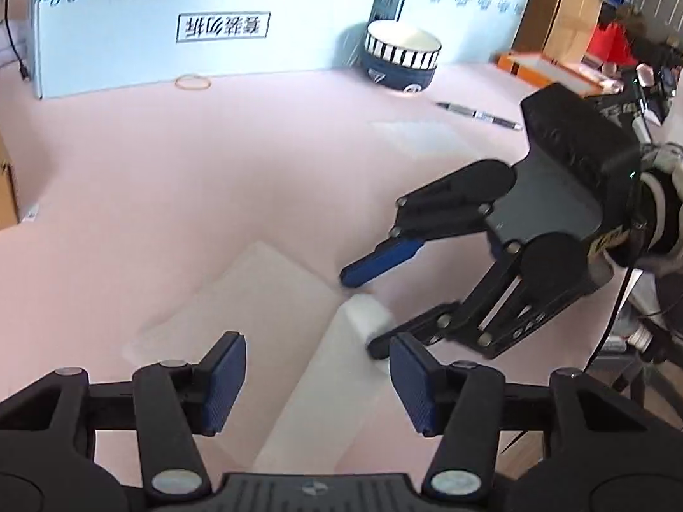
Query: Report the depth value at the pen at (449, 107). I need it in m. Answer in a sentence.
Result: The pen at (449, 107) has a depth from the camera of 0.664m.
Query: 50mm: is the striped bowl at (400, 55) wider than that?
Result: Yes.
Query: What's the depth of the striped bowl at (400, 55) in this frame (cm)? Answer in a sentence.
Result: The range from the camera to the striped bowl at (400, 55) is 62.1cm.
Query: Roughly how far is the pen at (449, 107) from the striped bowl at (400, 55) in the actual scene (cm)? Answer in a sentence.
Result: The straight-line distance between the pen at (449, 107) and the striped bowl at (400, 55) is 10.9cm.
